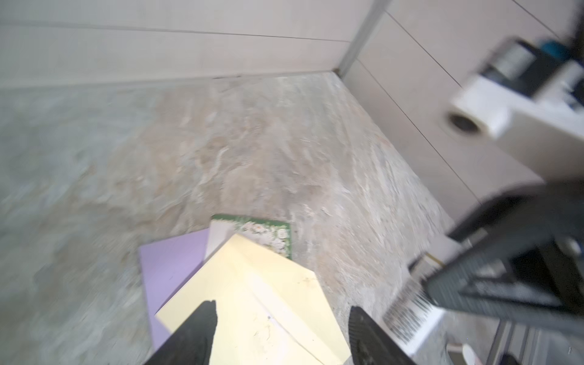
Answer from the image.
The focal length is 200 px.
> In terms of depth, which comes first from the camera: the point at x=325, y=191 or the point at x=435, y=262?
The point at x=435, y=262
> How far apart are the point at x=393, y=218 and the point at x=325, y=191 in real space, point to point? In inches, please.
6.8 inches
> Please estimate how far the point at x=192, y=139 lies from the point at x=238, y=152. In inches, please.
3.2 inches
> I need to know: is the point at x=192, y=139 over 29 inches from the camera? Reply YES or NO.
NO
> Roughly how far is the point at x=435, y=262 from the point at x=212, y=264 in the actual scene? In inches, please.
9.5 inches
